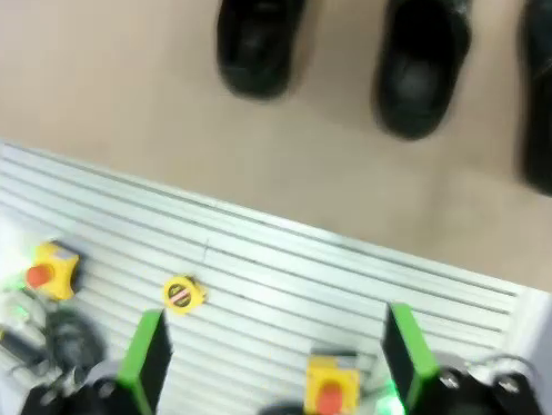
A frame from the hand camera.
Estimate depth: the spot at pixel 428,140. I'd say 0.390 m.
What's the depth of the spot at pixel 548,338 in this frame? The depth is 1.203 m.
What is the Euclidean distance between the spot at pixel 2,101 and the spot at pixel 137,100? The distance is about 0.247 m.
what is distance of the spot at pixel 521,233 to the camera Approximately 0.382 m.
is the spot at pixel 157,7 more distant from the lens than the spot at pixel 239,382 no
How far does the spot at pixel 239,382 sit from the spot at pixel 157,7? Around 0.569 m.
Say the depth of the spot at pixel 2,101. 0.488 m or so.
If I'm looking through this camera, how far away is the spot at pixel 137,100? It's about 0.445 m away.
